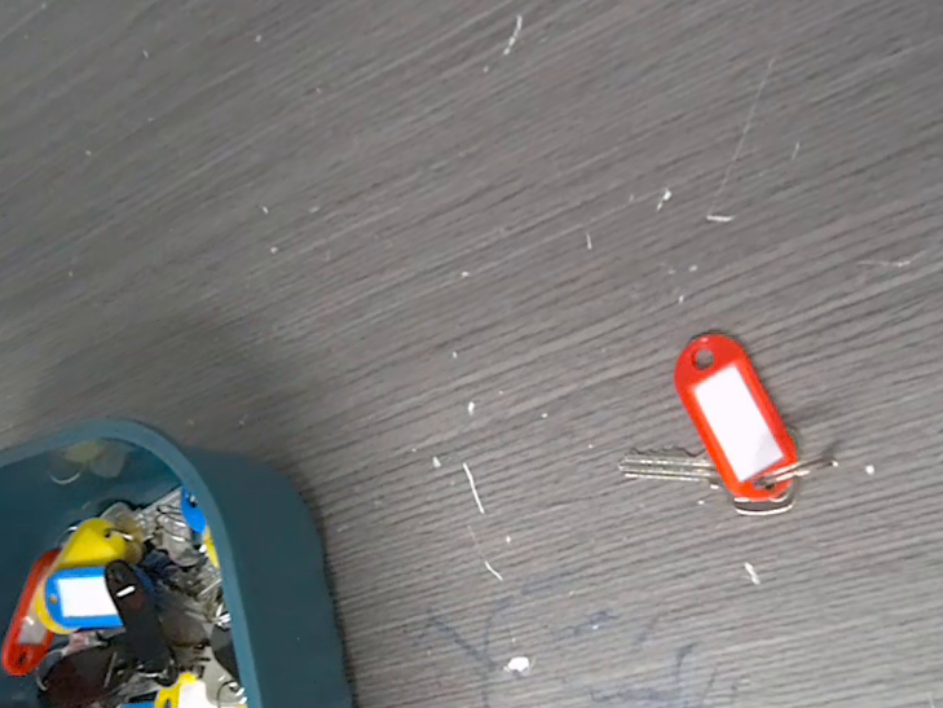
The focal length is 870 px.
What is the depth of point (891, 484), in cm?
24.3
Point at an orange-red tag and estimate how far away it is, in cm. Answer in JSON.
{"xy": [721, 392], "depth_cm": 25.4}
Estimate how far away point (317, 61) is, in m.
0.32
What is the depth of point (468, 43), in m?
0.29
